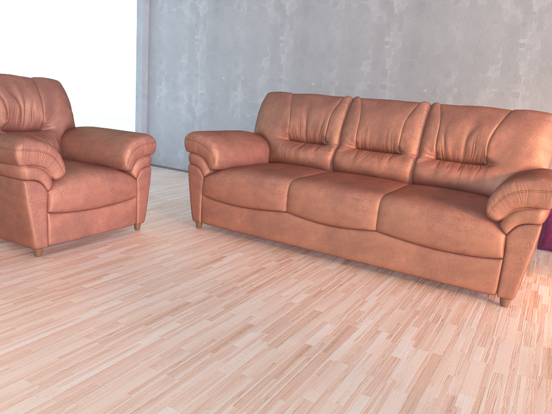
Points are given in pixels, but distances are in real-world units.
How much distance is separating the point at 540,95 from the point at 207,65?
3.18 metres

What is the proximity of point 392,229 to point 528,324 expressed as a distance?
2.51 ft

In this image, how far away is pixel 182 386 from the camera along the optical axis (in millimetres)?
1511

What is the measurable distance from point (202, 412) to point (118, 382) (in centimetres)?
31

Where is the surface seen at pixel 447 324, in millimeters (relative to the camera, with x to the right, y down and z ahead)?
(757, 517, 2108)

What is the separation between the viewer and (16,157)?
2287 millimetres

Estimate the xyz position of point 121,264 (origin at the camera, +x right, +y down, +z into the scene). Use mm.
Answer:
(-808, 300, 2501)

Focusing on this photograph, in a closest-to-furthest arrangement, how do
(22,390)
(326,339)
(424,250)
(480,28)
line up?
1. (22,390)
2. (326,339)
3. (424,250)
4. (480,28)

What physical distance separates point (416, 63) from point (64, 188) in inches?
117

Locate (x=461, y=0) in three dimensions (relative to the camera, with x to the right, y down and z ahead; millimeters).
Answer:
(1465, -1631, 3782)

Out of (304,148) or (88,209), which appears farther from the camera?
(304,148)

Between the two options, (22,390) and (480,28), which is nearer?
(22,390)

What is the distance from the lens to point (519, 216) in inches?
87.5

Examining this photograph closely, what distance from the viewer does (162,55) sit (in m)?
5.40

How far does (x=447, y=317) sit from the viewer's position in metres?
2.18

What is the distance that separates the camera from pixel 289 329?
194 cm

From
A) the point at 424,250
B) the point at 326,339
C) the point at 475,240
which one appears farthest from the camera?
the point at 424,250

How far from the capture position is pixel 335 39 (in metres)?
4.35

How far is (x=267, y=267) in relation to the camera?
263 centimetres

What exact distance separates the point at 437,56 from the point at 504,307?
2.36 meters

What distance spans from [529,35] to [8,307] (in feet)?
12.5

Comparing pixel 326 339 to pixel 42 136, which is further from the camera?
pixel 42 136

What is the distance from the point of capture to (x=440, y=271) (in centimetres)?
245
